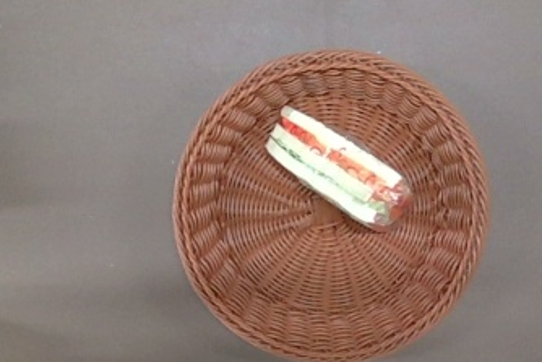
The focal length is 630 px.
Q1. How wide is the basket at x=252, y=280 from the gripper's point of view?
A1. 29 cm

